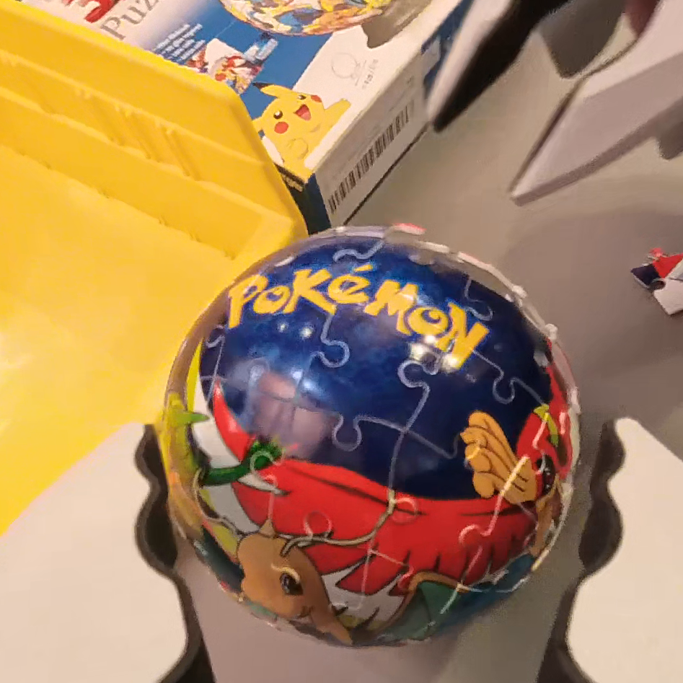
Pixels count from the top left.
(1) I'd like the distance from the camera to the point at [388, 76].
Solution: 28.8 cm
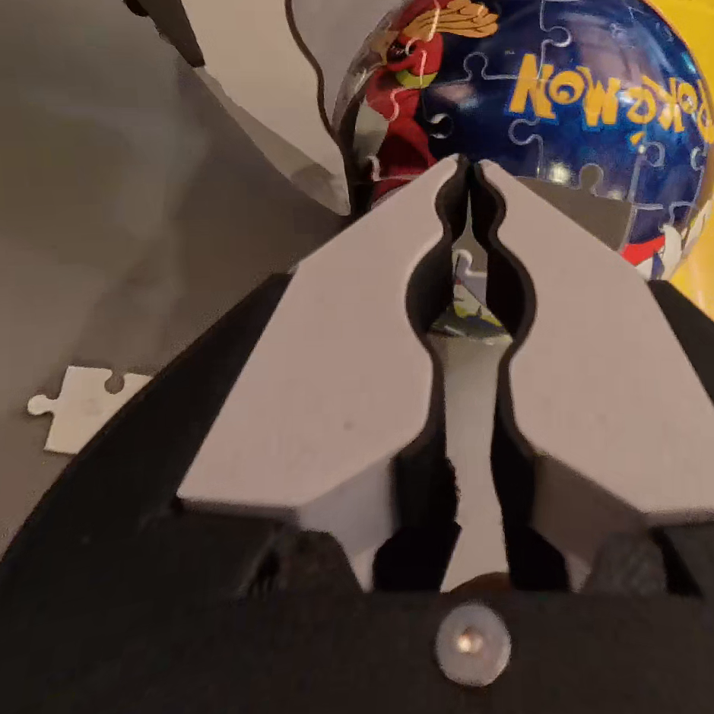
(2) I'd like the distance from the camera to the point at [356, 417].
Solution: 7.7 cm
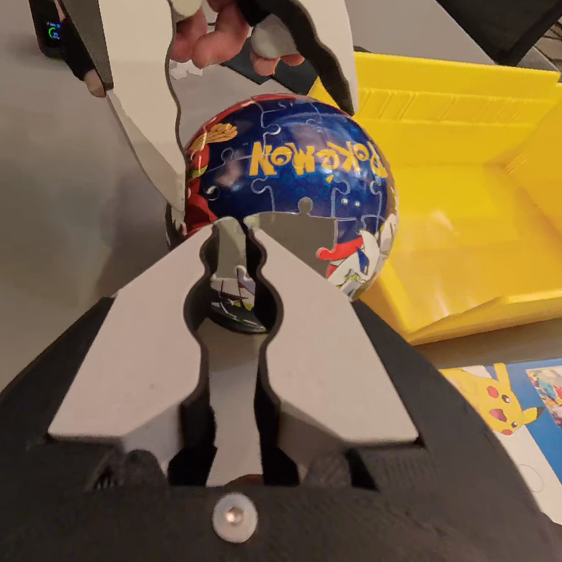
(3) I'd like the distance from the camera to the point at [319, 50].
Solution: 17.1 cm
